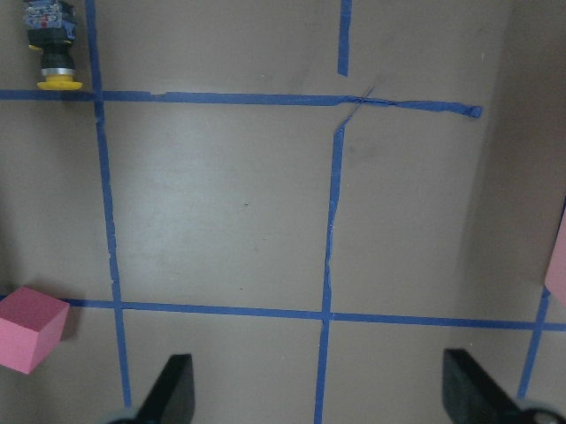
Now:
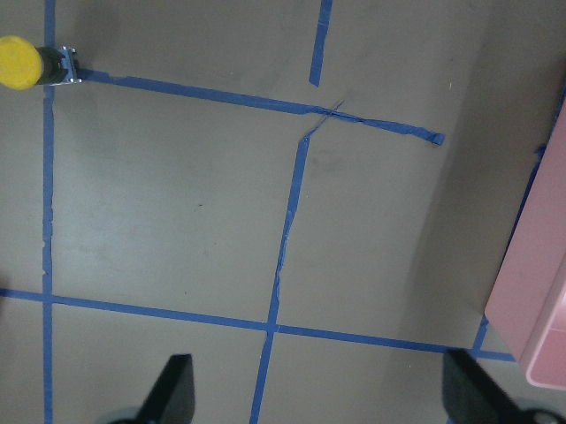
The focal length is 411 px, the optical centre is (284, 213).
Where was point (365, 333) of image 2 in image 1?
[421, 314]
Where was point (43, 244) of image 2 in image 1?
[109, 255]
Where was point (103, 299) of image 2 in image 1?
[167, 302]
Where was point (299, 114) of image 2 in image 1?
[331, 105]
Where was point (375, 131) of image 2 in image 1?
[409, 112]
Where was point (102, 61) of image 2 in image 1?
[142, 81]
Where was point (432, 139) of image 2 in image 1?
[470, 112]
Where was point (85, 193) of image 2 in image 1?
[141, 204]
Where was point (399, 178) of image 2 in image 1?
[439, 157]
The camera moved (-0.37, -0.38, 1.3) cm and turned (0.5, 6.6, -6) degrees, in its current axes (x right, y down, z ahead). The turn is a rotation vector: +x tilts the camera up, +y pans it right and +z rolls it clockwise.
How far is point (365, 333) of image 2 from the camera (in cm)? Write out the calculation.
In image 1: (421, 314)
Lens distortion: small
With the camera's turn undone = (421, 314) rotated by (-0.5, -6.6, 6) degrees = (359, 326)
Parallax in y = 326 - 333 = -7 px, too small to triangulate
Depth: about 45.6 cm
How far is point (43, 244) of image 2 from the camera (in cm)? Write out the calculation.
In image 1: (109, 255)
Lens distortion: small
With the camera's turn undone = (109, 255) rotated by (-0.5, -6.6, 6) degrees = (46, 239)
Parallax in y = 239 - 244 = -5 px, too small to triangulate
Depth: about 42.1 cm
